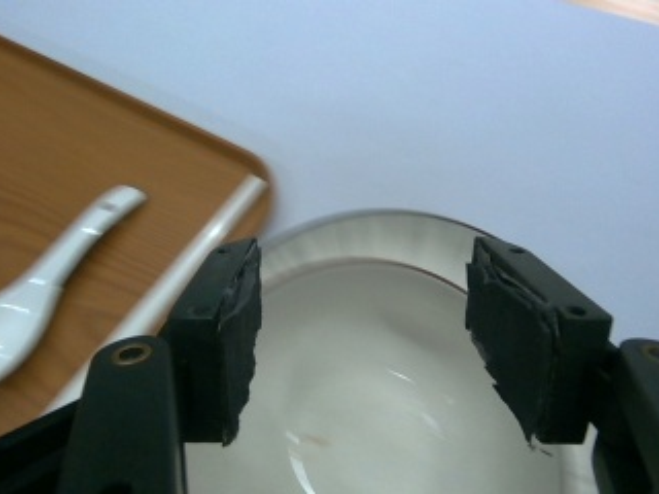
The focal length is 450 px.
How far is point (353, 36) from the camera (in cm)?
31.7
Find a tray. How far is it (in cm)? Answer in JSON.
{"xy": [19, 138], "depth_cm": 29.4}
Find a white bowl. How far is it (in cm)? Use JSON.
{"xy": [377, 416], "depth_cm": 19.3}
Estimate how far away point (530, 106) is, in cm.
27.5
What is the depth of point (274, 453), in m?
0.187
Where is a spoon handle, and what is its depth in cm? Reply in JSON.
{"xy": [50, 272], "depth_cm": 23.0}
